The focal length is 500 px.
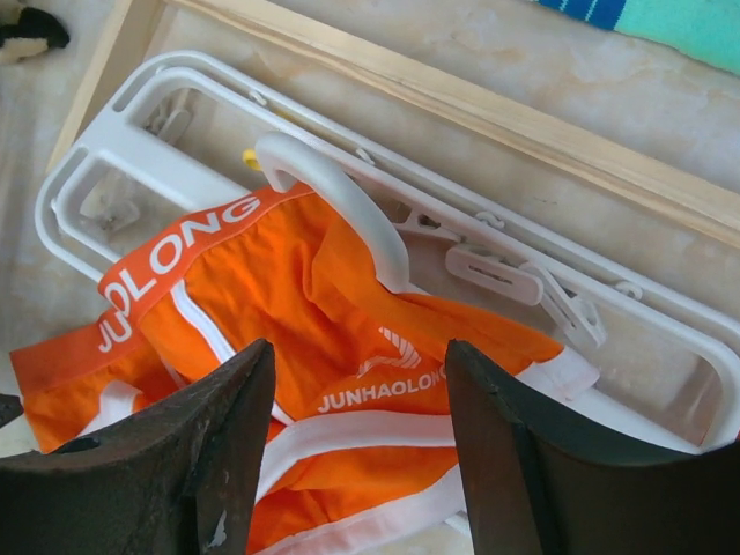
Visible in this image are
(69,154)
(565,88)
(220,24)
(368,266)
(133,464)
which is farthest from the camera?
(220,24)

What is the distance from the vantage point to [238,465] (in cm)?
10.8

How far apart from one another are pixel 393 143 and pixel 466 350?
17.1cm

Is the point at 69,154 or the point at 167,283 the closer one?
the point at 167,283

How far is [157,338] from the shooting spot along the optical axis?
235mm

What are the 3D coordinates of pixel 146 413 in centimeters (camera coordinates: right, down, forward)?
(-4.1, 2.5, 9.1)

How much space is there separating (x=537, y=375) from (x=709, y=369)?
0.336ft

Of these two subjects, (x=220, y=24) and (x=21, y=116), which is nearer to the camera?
(x=220, y=24)

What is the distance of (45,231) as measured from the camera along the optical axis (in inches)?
10.24

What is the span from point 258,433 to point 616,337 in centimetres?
18.7

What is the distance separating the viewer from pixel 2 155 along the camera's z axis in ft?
1.16

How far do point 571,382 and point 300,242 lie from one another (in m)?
0.12

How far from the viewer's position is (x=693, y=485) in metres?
0.04

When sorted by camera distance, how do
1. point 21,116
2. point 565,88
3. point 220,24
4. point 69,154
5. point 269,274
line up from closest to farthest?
point 269,274 < point 565,88 < point 69,154 < point 220,24 < point 21,116

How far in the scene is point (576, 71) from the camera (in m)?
0.25

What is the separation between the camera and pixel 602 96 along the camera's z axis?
0.800 feet

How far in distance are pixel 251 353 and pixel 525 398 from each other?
0.07 metres

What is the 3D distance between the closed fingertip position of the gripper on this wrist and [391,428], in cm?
6.1

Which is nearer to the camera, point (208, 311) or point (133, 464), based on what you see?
point (133, 464)

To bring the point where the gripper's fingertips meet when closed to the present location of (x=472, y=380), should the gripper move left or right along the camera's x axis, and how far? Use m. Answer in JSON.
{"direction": "right", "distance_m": 0.025}

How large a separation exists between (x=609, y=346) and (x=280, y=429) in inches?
6.33

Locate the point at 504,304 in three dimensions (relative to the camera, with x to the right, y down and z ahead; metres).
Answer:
(0.068, 0.014, 0.250)

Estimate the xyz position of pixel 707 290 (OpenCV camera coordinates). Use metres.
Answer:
(0.158, 0.006, 0.230)

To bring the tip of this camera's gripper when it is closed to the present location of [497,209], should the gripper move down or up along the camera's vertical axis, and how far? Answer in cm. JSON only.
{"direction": "up", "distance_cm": 5.4}

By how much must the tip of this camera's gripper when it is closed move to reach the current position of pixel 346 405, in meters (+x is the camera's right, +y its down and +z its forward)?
(-0.007, 0.030, 0.052)

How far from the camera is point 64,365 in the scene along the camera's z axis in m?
0.32

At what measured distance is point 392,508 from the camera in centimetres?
20.4
